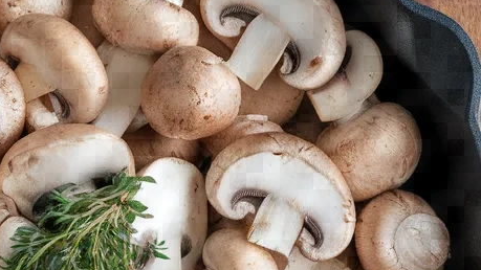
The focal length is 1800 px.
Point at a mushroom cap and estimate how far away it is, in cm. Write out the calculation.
Location: (287, 186)
Endpoints: (217, 154), (353, 226)
Size in the image = sqrt((353 - 217)**2 + (226 - 154)**2) = 154 px
True size ~ 5.7 cm
Distance = focal length * true size / size in the image = 1800 * 5.7 / 154 = 66.6 cm
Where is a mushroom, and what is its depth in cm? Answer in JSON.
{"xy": [170, 229], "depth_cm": 67.6}
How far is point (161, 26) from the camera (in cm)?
66.9
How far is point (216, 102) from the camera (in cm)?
65.4
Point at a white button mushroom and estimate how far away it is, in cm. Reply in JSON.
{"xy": [275, 23], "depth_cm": 69.1}
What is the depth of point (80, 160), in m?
0.648
